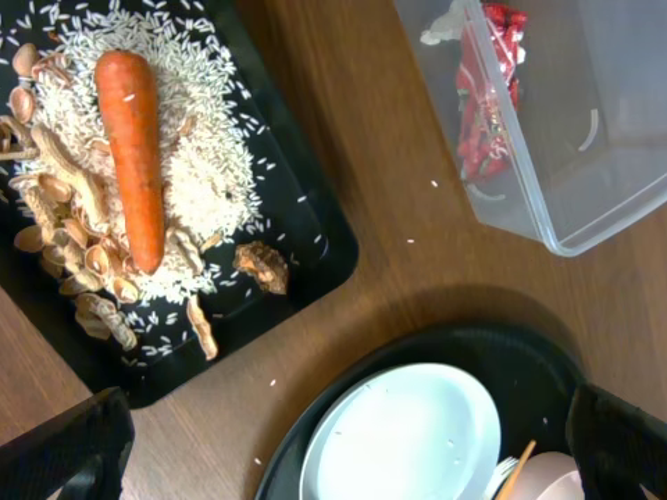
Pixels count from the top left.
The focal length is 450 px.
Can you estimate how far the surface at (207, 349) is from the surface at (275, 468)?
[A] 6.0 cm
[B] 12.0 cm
B
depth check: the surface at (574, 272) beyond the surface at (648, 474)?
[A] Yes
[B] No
A
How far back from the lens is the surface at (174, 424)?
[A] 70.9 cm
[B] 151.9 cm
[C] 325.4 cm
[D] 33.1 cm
D
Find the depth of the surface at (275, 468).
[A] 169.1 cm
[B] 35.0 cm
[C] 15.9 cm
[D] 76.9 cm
B
